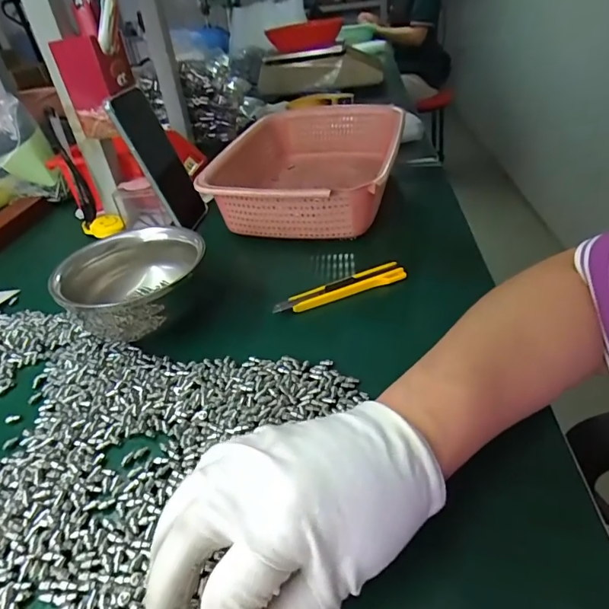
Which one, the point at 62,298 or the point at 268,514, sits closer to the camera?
the point at 268,514

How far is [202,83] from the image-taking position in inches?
30.16

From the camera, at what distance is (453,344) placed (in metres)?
0.279

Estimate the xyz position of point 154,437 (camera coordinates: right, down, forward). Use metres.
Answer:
(-0.102, 0.090, 0.298)

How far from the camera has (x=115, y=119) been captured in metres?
0.463

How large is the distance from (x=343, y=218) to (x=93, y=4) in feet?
1.164

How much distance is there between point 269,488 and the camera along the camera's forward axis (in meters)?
0.181

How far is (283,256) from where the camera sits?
0.501 metres

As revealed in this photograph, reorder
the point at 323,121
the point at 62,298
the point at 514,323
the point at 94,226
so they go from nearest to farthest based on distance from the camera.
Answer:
the point at 514,323, the point at 62,298, the point at 94,226, the point at 323,121

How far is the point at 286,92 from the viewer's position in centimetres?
123.9

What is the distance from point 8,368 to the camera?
37.3 cm

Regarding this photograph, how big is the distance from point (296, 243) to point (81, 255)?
221 mm

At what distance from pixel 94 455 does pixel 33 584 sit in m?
0.077

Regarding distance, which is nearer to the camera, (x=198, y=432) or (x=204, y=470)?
(x=204, y=470)

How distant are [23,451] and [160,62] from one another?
26.33 inches

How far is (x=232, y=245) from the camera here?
1.738 ft

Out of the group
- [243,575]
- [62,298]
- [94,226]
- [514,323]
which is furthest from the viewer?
[94,226]

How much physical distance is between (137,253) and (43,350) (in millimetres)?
118

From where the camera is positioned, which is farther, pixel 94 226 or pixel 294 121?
pixel 294 121

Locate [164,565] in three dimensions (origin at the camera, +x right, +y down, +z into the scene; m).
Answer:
(-0.057, 0.106, 0.178)

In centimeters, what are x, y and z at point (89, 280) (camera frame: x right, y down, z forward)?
(-18.3, -2.0, 37.4)

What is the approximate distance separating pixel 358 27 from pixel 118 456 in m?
2.189

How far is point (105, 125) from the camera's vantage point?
1.593 feet
